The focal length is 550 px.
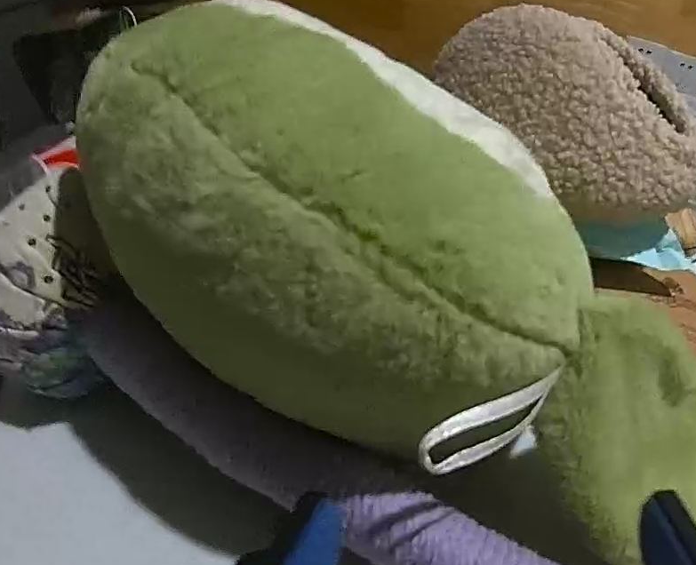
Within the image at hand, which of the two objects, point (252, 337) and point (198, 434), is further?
point (198, 434)

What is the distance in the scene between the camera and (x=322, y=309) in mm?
103

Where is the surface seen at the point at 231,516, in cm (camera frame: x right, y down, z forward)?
(-4.0, 7.2, 16.1)

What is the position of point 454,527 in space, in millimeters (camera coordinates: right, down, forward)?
(24, 59, 122)

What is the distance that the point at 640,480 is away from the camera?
12.7 centimetres

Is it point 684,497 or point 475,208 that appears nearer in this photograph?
point 475,208

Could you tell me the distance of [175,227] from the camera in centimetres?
11.5

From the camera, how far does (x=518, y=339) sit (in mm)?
109

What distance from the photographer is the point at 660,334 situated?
0.432 feet

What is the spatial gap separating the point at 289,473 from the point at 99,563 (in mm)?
76

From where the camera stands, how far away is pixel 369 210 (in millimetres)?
104

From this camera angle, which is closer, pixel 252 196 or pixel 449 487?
pixel 252 196

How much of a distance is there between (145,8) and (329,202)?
1182 millimetres

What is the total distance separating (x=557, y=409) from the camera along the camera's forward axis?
0.118 meters

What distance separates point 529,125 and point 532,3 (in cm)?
85.1

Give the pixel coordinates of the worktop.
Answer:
[1,553]

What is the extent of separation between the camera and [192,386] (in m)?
0.150

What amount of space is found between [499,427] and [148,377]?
0.344 ft

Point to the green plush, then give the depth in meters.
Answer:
[348, 268], 0.102 meters
